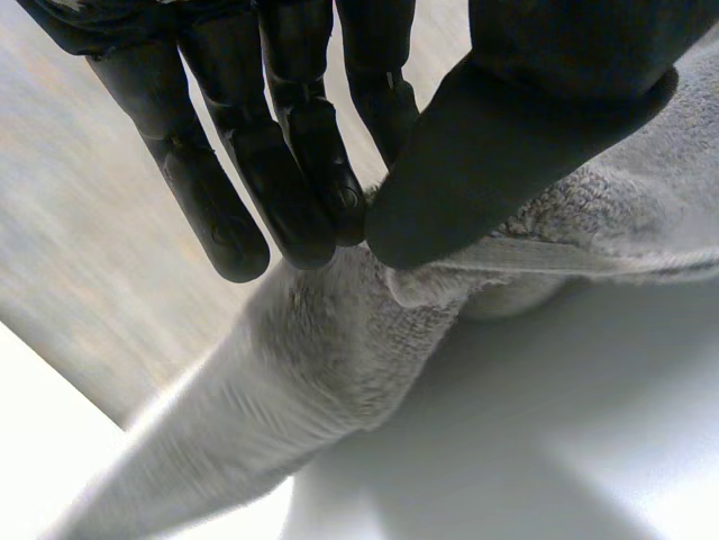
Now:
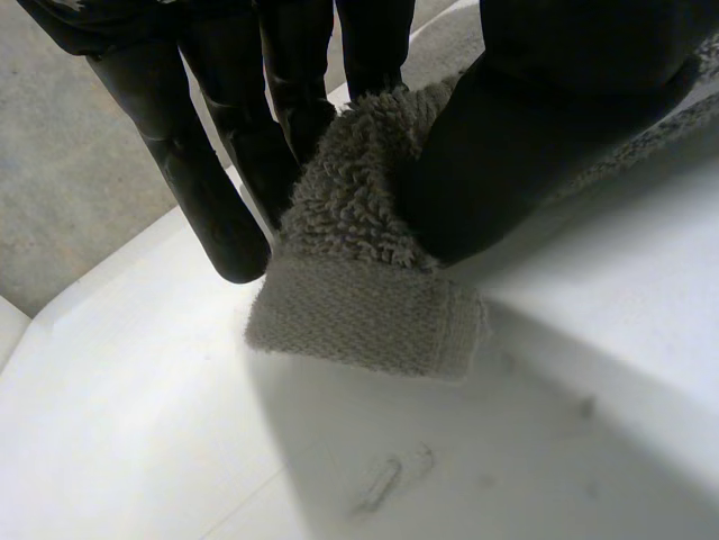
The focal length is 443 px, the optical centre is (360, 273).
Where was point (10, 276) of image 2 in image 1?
[117, 401]
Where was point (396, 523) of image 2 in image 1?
out of view
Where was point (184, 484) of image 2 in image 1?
out of view
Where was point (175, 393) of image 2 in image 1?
out of view
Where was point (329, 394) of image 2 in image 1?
out of view
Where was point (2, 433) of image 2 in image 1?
out of view
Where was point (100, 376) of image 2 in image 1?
out of view
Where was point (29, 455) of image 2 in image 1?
out of view
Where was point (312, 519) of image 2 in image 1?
out of view
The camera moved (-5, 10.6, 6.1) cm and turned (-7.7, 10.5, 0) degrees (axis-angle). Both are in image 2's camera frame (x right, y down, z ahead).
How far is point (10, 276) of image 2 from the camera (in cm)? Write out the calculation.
Match in image 1: (117, 401)
Lens distortion: small
With the camera's turn undone = (117, 401) rotated by (7.7, -10.5, 0) degrees = (8, 351)
Disparity in y = 351 − 276 = 75 px
Pixels from centre = 351 − 273 = 78 px
Depth = (focal length × move down − pixels from centre × move ahead) / disparity = (443 × 10.6 − 78 × 6.1) / 75 = (4695.8 − 475.8) / 75 = 4220 / 75 = 56.3 cm
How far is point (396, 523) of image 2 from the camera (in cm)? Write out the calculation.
Match in image 1: out of view, so can't triangulate
Depth ≈ 10.6 cm
